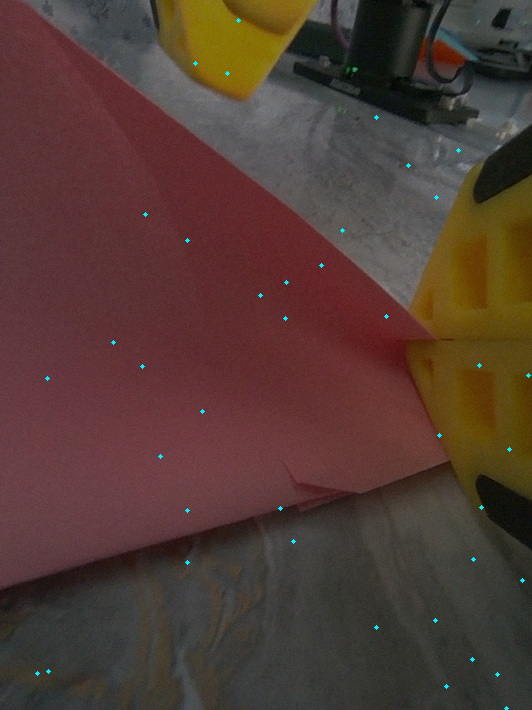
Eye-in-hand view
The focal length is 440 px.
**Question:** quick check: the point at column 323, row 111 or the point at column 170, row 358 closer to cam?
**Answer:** The point at column 170, row 358.

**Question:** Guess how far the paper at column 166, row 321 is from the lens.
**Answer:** Around 0.081 m.

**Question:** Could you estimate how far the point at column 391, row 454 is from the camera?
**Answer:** Around 0.074 m.

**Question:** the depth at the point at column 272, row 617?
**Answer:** Around 0.054 m.

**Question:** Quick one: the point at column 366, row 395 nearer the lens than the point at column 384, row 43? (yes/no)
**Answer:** Yes.

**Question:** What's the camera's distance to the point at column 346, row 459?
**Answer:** Around 0.072 m.

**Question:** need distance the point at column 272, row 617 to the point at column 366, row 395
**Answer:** Around 0.041 m.

